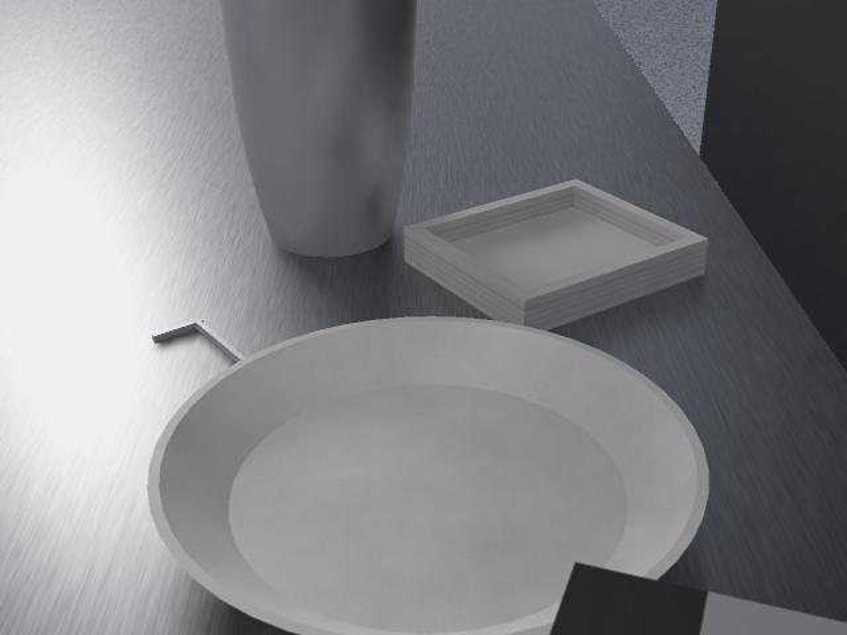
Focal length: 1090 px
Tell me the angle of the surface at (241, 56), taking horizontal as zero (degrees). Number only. 88
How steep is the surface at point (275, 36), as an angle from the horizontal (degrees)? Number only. 88
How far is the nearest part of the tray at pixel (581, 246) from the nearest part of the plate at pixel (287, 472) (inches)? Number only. 1.1
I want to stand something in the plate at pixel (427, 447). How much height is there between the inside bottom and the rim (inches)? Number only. 0.7
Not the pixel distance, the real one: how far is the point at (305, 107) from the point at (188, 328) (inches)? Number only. 4.3
